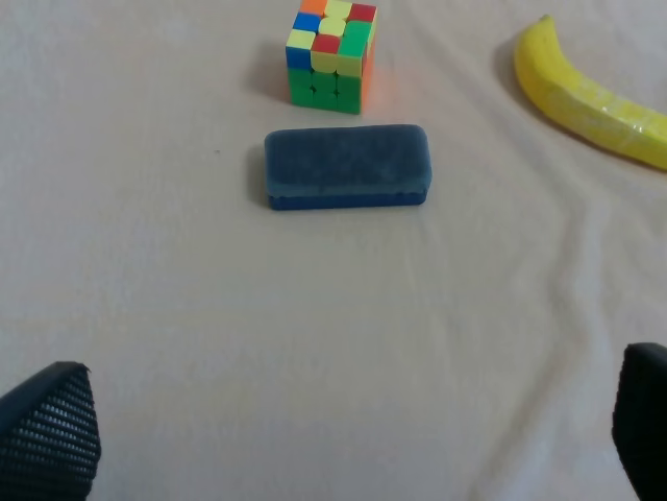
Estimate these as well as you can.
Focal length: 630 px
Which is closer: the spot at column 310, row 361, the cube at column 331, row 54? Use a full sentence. Of the spot at column 310, row 361 and the cube at column 331, row 54, the lower depth value goes to the spot at column 310, row 361.
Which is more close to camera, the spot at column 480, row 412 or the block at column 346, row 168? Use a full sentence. Comparing the spot at column 480, row 412 with the block at column 346, row 168, the nearer to the camera is the spot at column 480, row 412.
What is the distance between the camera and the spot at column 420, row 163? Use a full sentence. From the viewpoint of this photo, the spot at column 420, row 163 is 43.5 cm away.
